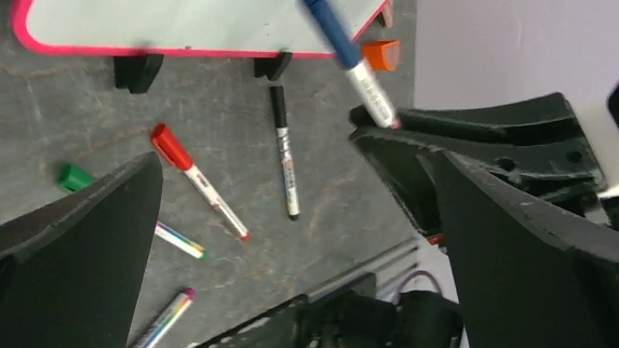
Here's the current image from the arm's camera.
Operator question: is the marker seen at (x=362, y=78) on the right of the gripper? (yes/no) Yes.
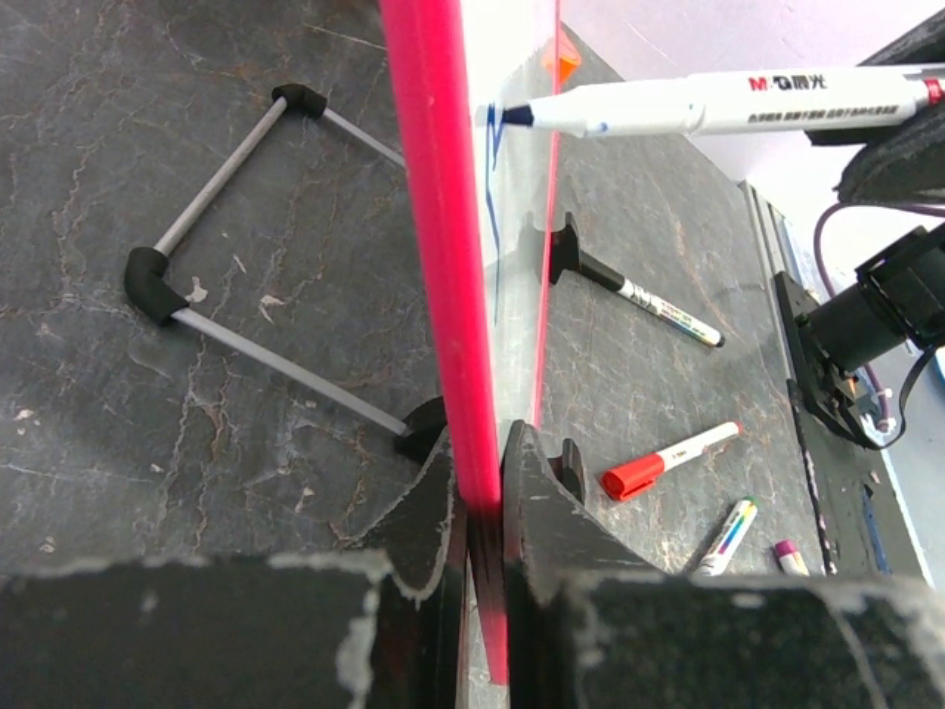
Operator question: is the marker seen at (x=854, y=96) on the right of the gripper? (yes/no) Yes.
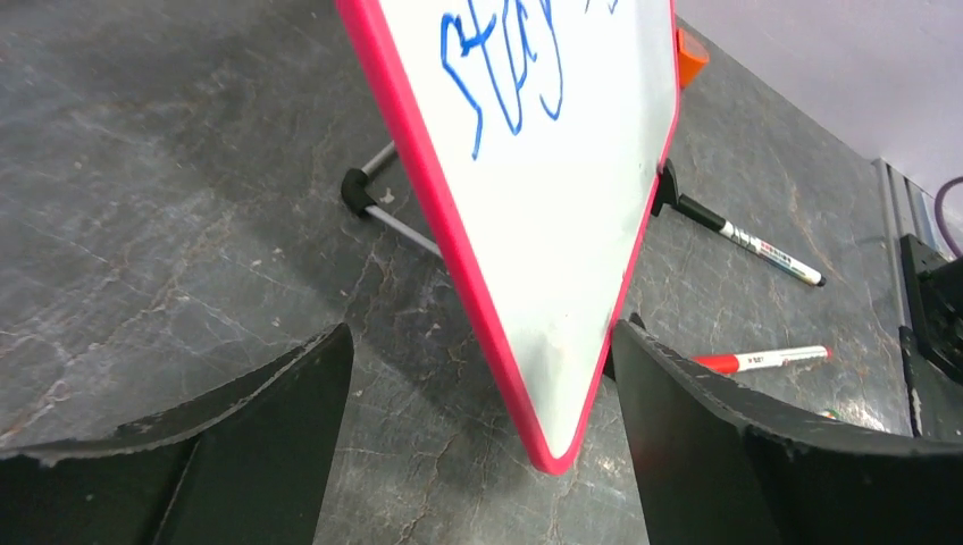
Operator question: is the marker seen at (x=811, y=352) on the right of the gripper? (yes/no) Yes.
